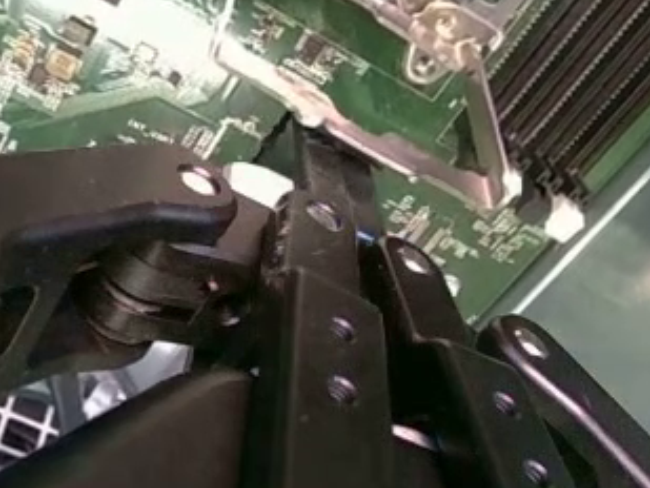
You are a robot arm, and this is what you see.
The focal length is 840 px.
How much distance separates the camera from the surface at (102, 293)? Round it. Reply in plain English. Approximately 4 inches.
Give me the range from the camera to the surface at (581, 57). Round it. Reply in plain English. The depth is 8 inches.
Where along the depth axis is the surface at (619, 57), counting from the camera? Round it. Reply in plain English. Depth: 8 inches.
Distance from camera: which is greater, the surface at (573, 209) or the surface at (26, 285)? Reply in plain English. Probably the surface at (573, 209).
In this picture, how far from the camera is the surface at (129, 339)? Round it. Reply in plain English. Depth: 4 inches.
